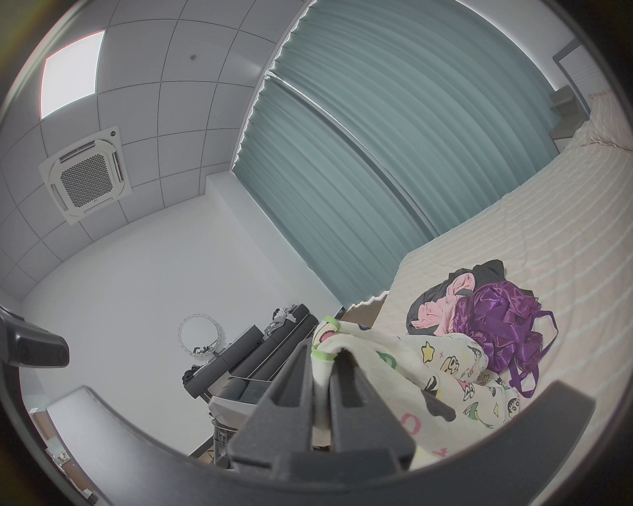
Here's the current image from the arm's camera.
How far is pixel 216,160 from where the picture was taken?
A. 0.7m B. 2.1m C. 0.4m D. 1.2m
B.
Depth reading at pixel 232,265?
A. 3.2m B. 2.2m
B.
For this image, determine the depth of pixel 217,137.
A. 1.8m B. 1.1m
A.
